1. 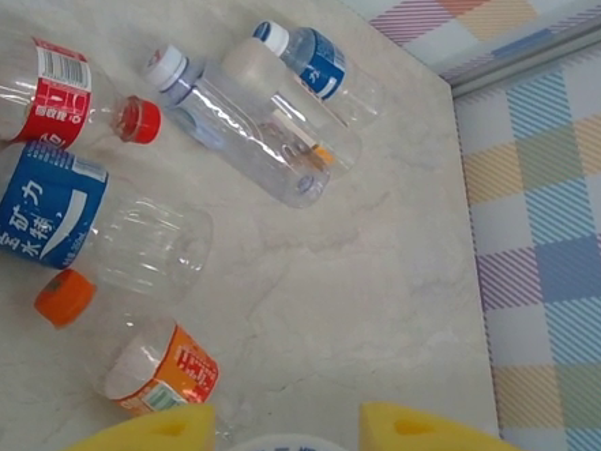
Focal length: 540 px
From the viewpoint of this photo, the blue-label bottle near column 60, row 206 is 27.9 cm away.
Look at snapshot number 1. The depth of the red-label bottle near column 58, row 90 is 29.1 cm.
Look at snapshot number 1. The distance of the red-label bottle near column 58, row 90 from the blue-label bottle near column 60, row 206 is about 6.6 cm.
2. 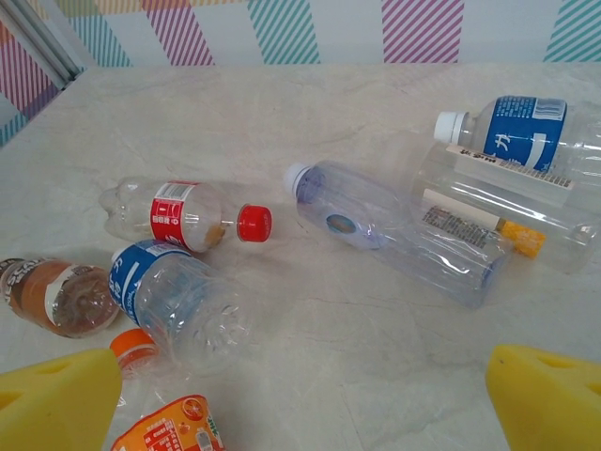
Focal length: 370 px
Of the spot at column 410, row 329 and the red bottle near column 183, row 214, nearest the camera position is the spot at column 410, row 329.
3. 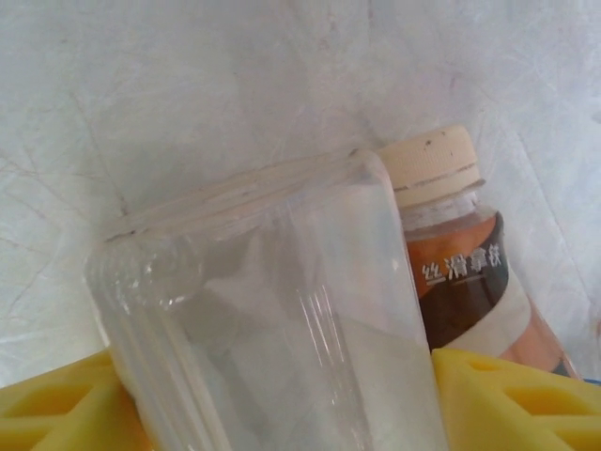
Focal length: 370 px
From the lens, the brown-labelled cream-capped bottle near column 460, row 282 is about 10.2 cm away.
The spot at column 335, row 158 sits 12.3 cm from the camera.
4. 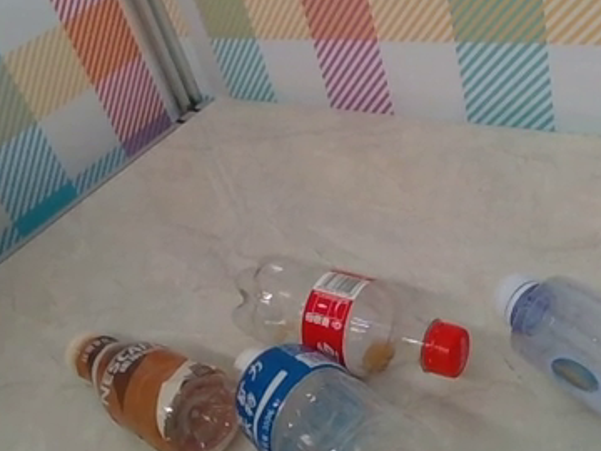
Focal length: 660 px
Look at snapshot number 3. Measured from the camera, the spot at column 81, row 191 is 9.8 cm away.
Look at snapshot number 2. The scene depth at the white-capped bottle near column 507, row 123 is 27.1 cm.
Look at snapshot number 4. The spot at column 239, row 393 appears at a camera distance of 39.0 cm.
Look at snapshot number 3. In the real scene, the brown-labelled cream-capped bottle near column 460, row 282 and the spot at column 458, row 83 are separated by 8.0 cm, point to point.
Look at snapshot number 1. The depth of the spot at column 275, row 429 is 43.9 cm.
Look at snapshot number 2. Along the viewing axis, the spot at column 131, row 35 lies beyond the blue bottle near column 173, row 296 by 34.3 cm.
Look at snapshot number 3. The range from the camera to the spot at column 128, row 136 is 10.0 cm.
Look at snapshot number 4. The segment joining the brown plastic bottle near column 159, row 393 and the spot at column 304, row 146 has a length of 36.7 cm.
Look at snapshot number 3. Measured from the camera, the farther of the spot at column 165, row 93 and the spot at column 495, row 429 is the spot at column 165, row 93.
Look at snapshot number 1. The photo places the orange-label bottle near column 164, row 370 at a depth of 31.0 cm.
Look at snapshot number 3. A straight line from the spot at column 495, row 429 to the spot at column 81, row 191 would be 10.7 cm long.
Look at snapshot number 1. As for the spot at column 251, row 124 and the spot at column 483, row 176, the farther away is the spot at column 483, row 176.
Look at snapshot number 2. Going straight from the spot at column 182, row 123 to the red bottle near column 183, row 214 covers 22.6 cm.
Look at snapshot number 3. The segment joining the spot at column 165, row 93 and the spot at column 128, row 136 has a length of 1.6 cm.
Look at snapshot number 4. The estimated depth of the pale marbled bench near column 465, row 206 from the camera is 53.8 cm.
